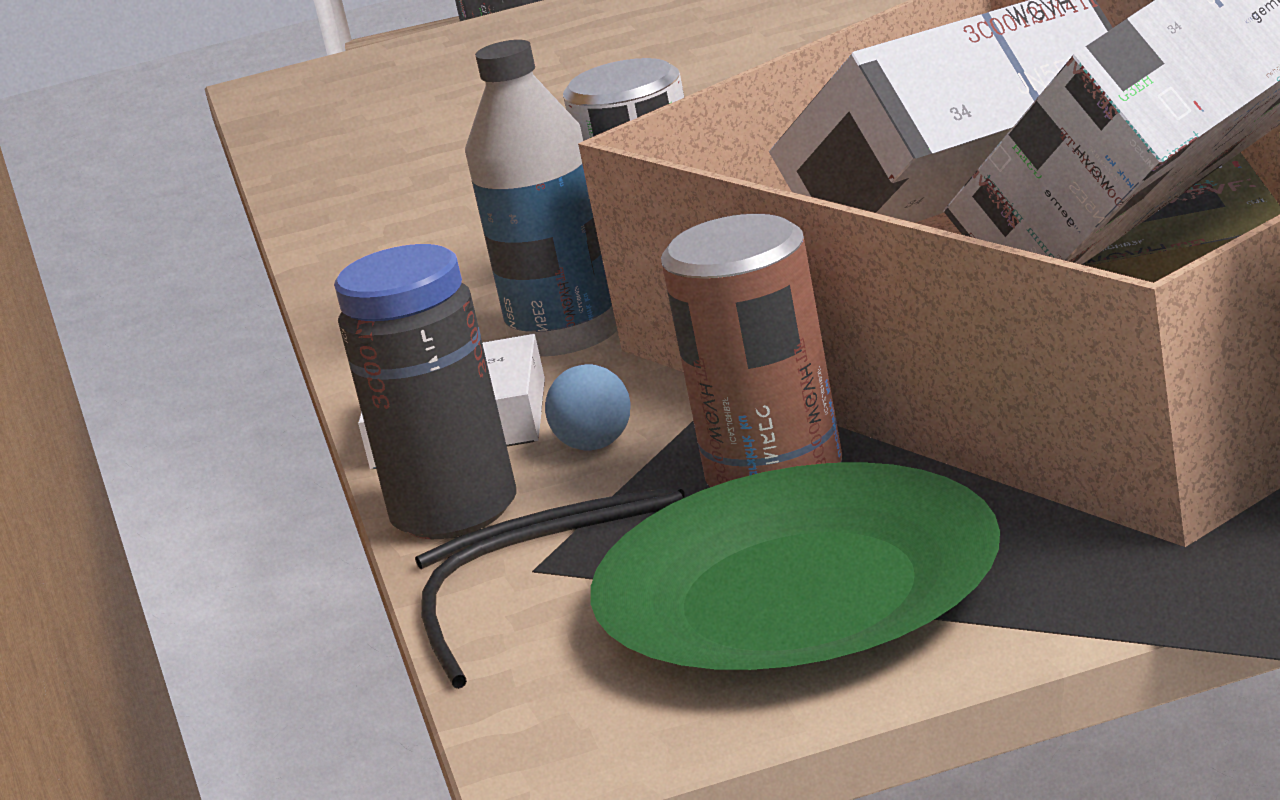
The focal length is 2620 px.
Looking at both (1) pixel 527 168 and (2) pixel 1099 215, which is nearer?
(2) pixel 1099 215

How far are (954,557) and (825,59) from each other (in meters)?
0.424

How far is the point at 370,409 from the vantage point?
123.2cm

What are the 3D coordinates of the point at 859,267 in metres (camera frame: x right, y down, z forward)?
(0.102, -0.061, 1.217)

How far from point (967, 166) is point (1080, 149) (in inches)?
9.30

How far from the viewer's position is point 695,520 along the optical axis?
1.190 metres

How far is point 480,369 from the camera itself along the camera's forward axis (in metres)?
1.235

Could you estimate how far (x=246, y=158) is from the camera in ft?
6.113

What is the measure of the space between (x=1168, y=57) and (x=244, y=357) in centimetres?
299.3

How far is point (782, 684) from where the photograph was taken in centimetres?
107.5

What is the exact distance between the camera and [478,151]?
1396 mm

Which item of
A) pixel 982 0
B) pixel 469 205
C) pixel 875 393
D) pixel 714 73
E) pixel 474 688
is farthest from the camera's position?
pixel 714 73

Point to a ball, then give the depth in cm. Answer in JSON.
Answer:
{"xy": [587, 407], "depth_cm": 128.8}

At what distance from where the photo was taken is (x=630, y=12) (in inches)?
79.27

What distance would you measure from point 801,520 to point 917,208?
0.261 meters

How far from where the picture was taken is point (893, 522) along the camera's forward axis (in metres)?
1.165

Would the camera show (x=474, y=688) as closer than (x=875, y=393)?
Yes

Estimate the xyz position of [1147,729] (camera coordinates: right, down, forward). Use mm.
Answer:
(505, 328, 2610)
